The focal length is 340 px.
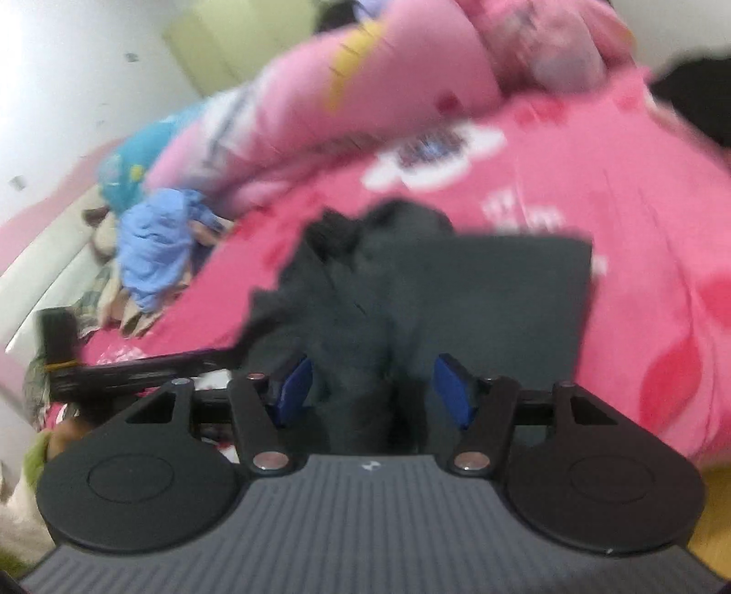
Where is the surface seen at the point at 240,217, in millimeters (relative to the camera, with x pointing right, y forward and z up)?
(-287, 682, 166)

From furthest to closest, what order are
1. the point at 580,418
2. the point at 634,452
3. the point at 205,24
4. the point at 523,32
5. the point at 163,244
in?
the point at 205,24
the point at 163,244
the point at 523,32
the point at 580,418
the point at 634,452

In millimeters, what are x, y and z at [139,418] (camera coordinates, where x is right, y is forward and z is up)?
(-60, 68, -32)

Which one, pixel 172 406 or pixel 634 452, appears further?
pixel 172 406

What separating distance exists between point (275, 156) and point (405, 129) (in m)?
0.244

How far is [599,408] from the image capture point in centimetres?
7.2

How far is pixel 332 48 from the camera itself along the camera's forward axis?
43.0 cm

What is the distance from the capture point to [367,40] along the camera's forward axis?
15.94 inches

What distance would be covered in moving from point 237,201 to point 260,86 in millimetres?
242

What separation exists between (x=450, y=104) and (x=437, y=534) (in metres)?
0.518

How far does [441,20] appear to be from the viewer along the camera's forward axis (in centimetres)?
36.8

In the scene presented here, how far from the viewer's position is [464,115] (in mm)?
449

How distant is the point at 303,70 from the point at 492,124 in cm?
31.8

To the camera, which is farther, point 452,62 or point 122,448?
point 452,62

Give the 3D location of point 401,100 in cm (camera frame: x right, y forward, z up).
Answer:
(4.1, 44.1, 28.5)

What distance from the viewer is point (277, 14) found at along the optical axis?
149.4cm

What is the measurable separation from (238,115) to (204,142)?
0.342 ft

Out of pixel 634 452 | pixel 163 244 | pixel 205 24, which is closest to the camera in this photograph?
pixel 634 452

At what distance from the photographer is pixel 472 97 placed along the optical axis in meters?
0.425

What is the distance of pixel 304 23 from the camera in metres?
1.542

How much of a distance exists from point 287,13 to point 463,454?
7.622 ft

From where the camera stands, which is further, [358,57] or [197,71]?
[197,71]

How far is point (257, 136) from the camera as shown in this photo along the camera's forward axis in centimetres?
54.9
